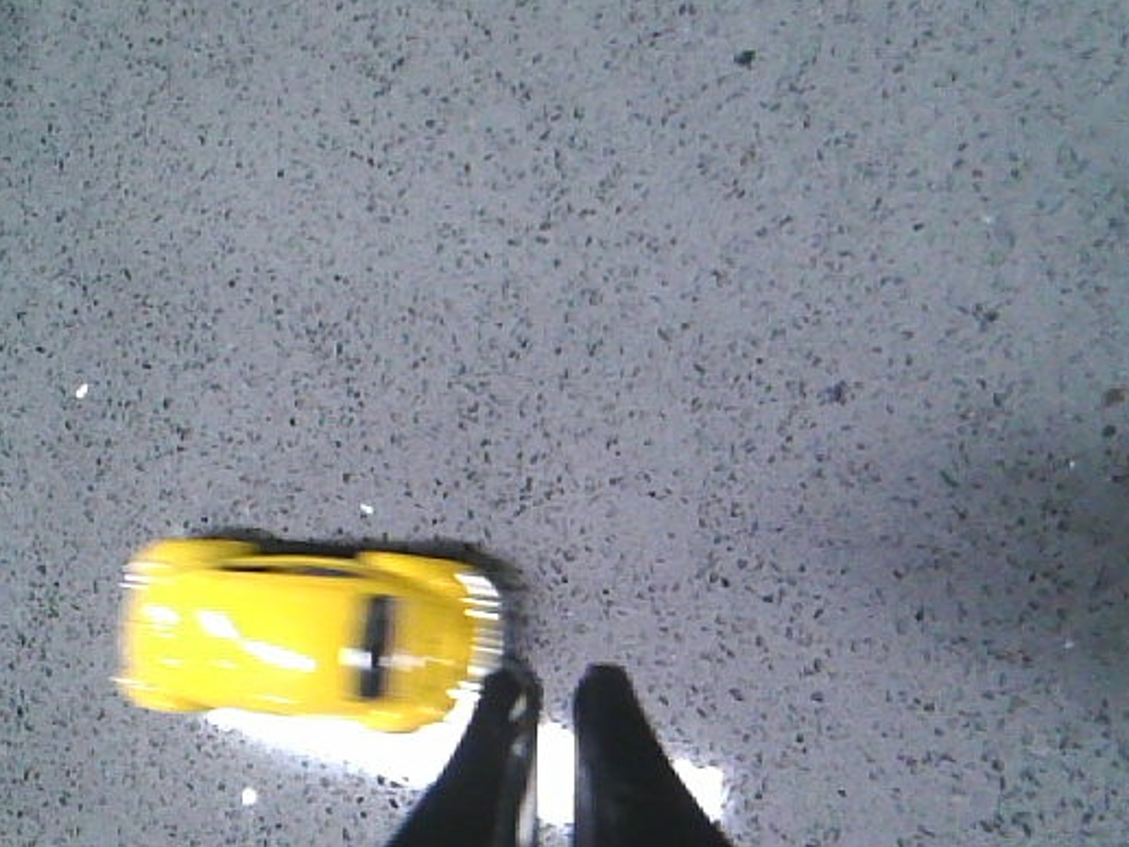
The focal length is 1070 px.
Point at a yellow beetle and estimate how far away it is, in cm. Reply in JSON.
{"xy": [370, 638], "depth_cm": 26.3}
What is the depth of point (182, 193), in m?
0.333
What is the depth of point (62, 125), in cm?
35.0
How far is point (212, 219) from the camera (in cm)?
32.8
